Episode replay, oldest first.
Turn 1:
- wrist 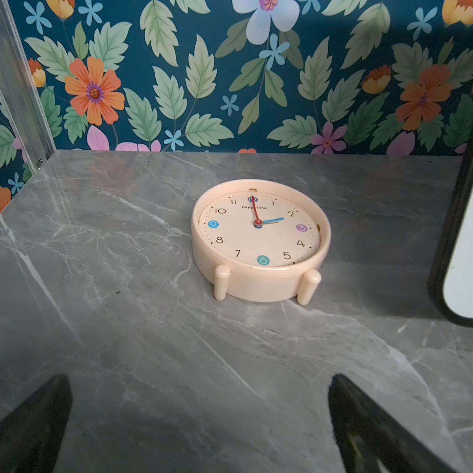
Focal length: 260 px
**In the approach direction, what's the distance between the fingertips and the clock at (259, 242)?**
Along the tool axis, the clock at (259, 242) sits beyond the tool tip by 13.9 cm.

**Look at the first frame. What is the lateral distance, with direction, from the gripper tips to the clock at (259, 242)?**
For the fingers to line up with the clock at (259, 242), the hand should shift 4.8 cm to the right.

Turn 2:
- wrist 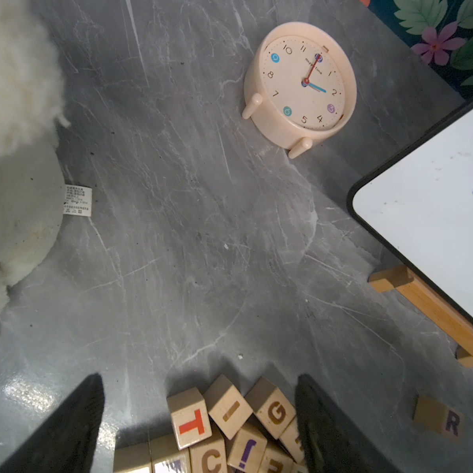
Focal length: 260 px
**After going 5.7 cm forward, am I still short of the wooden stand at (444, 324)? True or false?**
True

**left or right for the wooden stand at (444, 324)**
To bring the tool in line with the wooden stand at (444, 324), nudge it right.

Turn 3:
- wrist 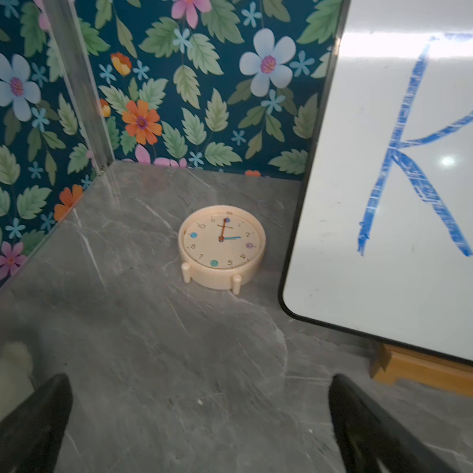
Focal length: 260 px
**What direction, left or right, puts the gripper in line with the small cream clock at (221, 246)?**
Measured against the claw, the small cream clock at (221, 246) lies right.

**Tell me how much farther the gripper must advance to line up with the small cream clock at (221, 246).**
Projected onto the approach axis, the distance from the fingertips to the small cream clock at (221, 246) comes to 25.9 cm.

